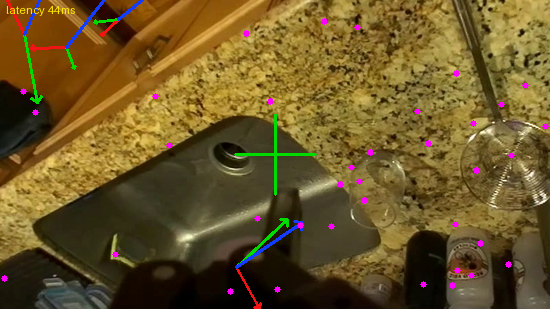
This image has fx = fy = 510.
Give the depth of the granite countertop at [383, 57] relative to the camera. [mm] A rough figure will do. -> From the lens, the granite countertop at [383, 57] is about 667 mm away.
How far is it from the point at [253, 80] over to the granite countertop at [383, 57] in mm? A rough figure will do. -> As the crow flies, the point at [253, 80] to the granite countertop at [383, 57] is 195 mm.
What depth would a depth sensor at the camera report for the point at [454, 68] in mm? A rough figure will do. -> The point at [454, 68] sits 648 mm from the camera.
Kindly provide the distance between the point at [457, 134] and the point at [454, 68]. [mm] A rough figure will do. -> Taking depth into account, the point at [457, 134] and the point at [454, 68] are 116 mm apart.
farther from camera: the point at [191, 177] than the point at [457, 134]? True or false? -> true
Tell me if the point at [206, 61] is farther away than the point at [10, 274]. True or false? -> false
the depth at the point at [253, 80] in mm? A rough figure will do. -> The depth of the point at [253, 80] is 751 mm.
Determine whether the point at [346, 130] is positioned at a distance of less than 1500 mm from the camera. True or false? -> true
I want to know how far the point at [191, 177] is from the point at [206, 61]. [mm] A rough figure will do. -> The distance separating the point at [191, 177] and the point at [206, 61] is roughly 640 mm.
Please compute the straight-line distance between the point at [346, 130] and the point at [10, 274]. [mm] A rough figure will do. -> The actual distance between the point at [346, 130] and the point at [10, 274] is close to 1008 mm.
